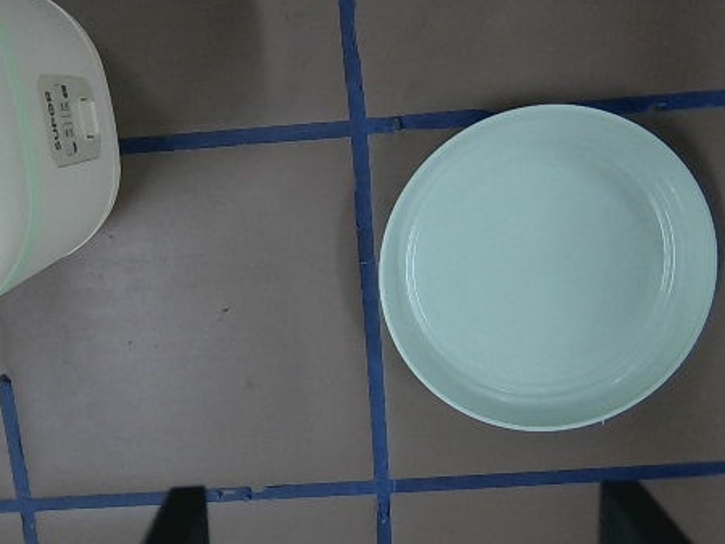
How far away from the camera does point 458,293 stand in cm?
47.0

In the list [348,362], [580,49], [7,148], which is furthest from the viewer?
[348,362]

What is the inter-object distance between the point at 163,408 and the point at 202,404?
2.6cm

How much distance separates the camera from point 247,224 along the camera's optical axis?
472mm

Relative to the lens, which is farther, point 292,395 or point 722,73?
point 292,395

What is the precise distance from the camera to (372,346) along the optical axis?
0.490m

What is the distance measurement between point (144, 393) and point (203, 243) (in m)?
0.112

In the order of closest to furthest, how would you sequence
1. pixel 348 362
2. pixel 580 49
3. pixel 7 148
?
pixel 7 148 < pixel 580 49 < pixel 348 362

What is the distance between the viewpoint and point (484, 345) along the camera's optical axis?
0.478 metres

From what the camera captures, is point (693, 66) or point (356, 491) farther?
point (356, 491)

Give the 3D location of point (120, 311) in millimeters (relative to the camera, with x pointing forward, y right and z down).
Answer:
(487, -159, 26)

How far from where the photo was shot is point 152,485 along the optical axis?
1.695 ft

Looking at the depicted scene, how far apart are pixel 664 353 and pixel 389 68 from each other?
0.246m

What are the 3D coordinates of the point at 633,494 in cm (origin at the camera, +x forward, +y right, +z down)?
(14.0, 5.0, 4.1)

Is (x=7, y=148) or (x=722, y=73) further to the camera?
(x=722, y=73)

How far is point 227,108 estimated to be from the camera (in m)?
0.454

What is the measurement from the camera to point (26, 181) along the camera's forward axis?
309 mm

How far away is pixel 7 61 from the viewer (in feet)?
0.989

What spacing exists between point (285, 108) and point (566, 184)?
0.178 m

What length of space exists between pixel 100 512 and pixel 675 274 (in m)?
0.414

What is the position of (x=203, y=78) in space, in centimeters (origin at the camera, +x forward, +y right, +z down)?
(45.0, -9.7, -11.9)

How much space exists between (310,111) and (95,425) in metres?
0.256

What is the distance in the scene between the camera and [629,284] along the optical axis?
46.8 cm
